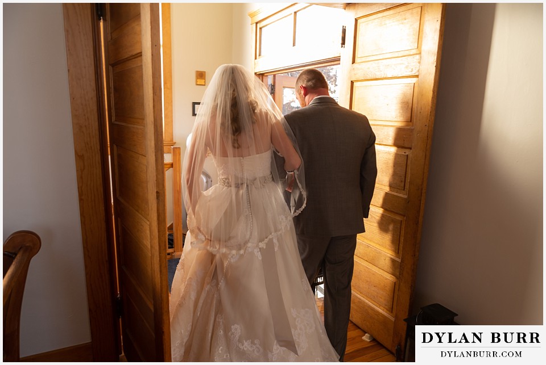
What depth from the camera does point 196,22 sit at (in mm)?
4137

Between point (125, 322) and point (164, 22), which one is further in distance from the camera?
point (164, 22)

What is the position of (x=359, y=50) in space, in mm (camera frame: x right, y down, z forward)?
(522, -797, 2279)

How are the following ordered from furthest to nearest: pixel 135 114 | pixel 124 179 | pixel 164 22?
pixel 164 22, pixel 124 179, pixel 135 114

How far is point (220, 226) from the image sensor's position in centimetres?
182

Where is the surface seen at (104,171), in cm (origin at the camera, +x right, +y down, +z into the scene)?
(-84, -5, 189)

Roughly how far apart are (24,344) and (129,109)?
1331mm

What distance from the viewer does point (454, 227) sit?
6.53 ft

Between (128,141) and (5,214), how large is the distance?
27.6 inches

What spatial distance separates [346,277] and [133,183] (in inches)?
48.8

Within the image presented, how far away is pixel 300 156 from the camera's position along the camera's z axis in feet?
6.50

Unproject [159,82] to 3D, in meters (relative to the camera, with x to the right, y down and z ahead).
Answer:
(-0.37, -0.33, 1.23)

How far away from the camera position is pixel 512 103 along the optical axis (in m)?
1.68

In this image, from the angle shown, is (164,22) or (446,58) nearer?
(446,58)

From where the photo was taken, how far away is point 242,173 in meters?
1.88

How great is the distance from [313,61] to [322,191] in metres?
1.44

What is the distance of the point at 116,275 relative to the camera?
2070 mm

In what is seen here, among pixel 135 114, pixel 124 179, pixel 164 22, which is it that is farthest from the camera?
pixel 164 22

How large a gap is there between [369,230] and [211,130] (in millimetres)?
1189

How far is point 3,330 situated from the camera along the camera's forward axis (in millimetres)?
1125

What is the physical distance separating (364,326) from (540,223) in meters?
1.26

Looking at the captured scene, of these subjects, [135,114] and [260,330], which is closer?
[135,114]

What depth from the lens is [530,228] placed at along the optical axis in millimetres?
1635
